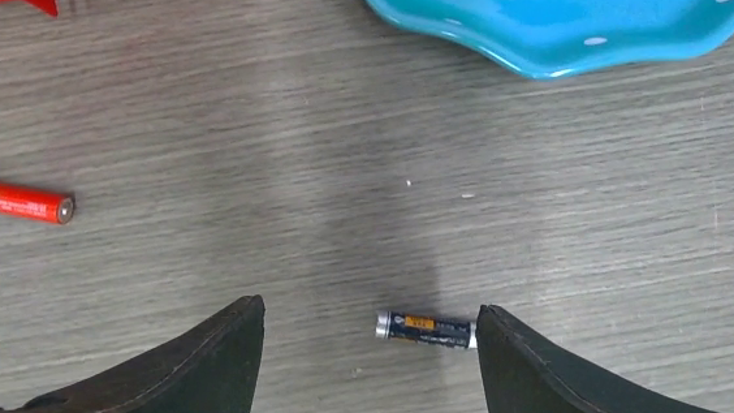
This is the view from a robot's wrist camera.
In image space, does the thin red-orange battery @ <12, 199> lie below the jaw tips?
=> no
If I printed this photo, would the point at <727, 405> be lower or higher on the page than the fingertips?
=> lower
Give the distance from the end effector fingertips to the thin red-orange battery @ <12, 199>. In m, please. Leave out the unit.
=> 0.129
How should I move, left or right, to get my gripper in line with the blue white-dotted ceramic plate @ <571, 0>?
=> right
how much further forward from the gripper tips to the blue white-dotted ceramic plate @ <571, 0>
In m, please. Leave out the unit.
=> 0.090
